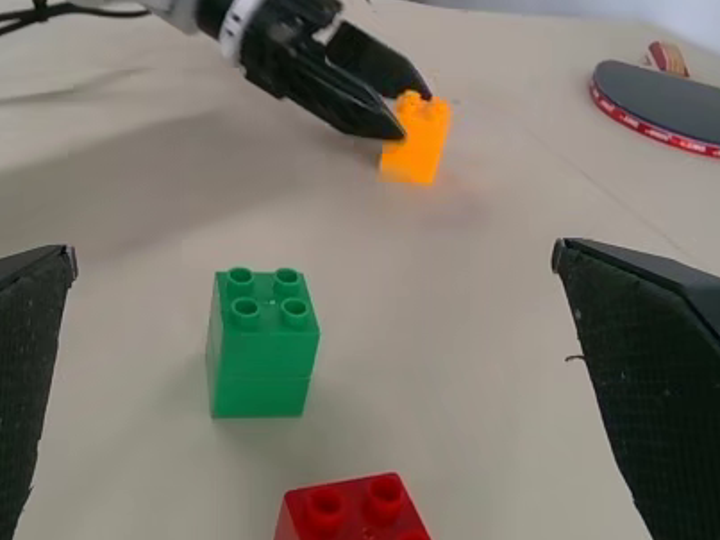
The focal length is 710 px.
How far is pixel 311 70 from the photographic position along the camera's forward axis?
1.229ft

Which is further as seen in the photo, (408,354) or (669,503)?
(408,354)

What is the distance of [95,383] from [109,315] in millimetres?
35

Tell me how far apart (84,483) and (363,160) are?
257mm

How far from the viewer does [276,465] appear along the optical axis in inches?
9.07

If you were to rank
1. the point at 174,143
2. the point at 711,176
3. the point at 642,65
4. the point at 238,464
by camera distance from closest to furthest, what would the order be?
the point at 238,464 < the point at 174,143 < the point at 711,176 < the point at 642,65

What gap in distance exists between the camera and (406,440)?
0.251 meters

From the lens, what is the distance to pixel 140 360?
0.828ft

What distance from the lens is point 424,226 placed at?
1.211 ft

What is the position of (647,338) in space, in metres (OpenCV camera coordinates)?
(0.033, 0.008, 0.085)

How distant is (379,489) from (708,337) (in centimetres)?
12.0

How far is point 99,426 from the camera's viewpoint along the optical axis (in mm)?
225

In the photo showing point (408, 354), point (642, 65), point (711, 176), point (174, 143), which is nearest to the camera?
point (408, 354)

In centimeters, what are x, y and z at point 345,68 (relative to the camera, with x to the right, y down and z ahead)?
(-0.9, -11.9, 41.0)

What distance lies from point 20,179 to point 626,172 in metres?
0.382

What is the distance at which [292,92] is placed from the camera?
387mm

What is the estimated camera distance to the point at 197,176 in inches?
14.16

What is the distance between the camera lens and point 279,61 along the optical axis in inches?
14.85

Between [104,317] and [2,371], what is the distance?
0.659 ft

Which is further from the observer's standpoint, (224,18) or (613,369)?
(224,18)

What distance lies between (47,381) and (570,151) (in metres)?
0.462

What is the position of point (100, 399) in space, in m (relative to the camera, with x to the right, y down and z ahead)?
(-0.087, 0.044, 0.234)

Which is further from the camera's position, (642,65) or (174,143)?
(642,65)
